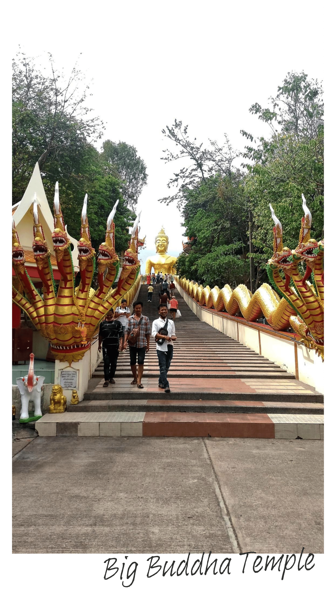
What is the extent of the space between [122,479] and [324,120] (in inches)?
140

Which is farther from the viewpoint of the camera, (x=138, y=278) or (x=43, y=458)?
(x=138, y=278)

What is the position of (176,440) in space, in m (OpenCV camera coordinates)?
(0.11, 1.89, 5.46)

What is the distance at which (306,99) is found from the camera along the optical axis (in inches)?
756

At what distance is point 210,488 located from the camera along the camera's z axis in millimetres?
3818

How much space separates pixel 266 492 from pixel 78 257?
4.59m

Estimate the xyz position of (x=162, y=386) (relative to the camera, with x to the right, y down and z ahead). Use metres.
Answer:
(-0.08, 1.50, 6.96)

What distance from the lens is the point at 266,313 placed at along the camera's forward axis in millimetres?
10070

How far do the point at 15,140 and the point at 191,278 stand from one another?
13419 mm

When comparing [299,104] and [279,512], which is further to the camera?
[299,104]

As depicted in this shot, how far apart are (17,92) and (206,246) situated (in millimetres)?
11410

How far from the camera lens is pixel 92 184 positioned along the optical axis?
826 inches

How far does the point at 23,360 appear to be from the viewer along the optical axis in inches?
300

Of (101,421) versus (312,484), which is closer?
(312,484)

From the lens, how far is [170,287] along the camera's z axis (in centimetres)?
2667

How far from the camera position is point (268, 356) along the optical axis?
33.1ft

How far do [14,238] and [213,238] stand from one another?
1698 centimetres

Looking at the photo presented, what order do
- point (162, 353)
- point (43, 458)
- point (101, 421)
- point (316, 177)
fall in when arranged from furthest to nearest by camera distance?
point (316, 177), point (162, 353), point (101, 421), point (43, 458)

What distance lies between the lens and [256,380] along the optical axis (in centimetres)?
794

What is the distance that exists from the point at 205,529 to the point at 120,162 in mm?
40549

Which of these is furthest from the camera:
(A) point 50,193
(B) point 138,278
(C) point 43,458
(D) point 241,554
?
(B) point 138,278

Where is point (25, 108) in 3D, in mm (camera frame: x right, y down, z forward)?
(-5629, -7510, 16250)

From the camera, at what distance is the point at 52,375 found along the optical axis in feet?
21.9
